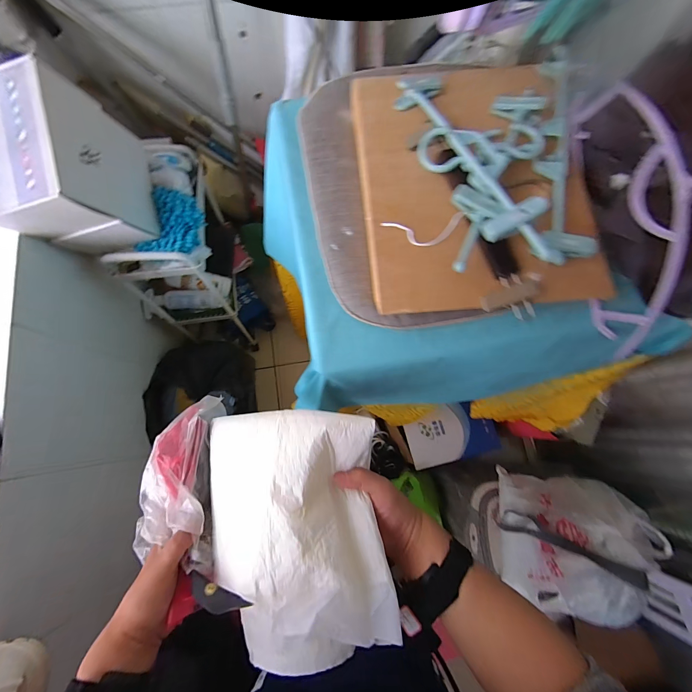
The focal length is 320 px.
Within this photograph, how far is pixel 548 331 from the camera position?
454 millimetres

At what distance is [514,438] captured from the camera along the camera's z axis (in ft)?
3.862

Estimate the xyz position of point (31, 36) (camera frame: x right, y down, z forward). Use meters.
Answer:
(-0.650, -0.639, 0.658)

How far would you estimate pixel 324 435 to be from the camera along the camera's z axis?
333 millimetres

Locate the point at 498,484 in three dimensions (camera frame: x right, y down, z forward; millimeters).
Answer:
(433, 395, 906)

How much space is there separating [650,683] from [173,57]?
210.7 centimetres

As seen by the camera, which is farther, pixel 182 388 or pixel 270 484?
pixel 182 388

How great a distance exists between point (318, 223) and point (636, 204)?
40.9 cm

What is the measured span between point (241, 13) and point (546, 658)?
123.9cm

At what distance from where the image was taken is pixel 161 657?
61.7cm

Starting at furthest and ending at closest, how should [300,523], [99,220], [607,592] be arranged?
1. [607,592]
2. [99,220]
3. [300,523]

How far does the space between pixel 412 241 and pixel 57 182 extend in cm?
54.3

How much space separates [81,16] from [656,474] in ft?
5.510

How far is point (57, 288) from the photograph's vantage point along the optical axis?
1.938ft

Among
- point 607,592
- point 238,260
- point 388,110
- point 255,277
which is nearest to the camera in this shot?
point 388,110

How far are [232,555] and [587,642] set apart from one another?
135.6cm

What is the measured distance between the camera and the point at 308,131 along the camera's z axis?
503 millimetres

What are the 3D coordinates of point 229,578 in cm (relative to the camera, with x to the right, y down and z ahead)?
(-11.8, 23.4, 32.2)

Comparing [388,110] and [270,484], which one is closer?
[270,484]

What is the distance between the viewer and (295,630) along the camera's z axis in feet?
0.921

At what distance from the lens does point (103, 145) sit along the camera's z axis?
57.0 cm

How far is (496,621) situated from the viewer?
29.9cm

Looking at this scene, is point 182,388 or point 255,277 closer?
point 182,388
